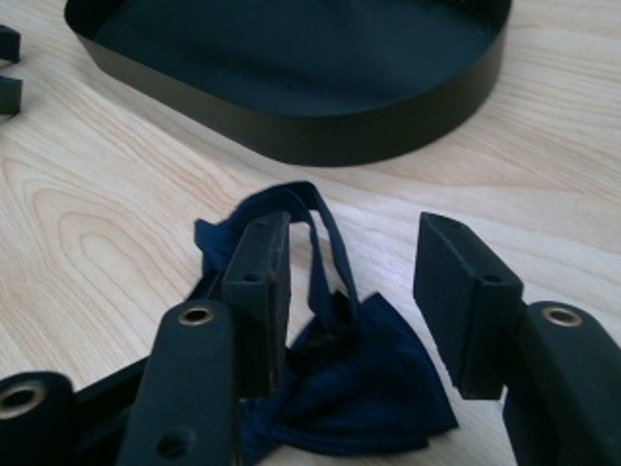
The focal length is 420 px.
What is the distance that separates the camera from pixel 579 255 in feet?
0.464

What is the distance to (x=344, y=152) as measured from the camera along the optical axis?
17.7cm

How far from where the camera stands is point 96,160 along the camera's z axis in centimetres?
22.8

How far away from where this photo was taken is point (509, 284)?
71 millimetres

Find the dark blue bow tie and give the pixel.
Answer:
(346, 379)

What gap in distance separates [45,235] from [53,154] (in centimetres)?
6.2

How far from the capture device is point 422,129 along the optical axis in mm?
172

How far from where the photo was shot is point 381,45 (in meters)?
0.229

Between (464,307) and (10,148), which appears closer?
(464,307)

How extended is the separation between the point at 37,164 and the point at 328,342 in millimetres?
205

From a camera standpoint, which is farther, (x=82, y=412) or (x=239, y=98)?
(x=239, y=98)

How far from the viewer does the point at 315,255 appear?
0.160m

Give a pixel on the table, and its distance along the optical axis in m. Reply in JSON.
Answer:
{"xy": [55, 241], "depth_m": 0.198}

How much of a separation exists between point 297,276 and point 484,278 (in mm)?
96

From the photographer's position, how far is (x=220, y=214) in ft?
0.612

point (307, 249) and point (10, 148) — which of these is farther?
point (10, 148)

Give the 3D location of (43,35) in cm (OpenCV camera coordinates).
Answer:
(-21.0, -15.6, 33.5)

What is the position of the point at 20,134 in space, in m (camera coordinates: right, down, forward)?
(-0.176, -0.059, 0.258)

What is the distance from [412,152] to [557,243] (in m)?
0.069
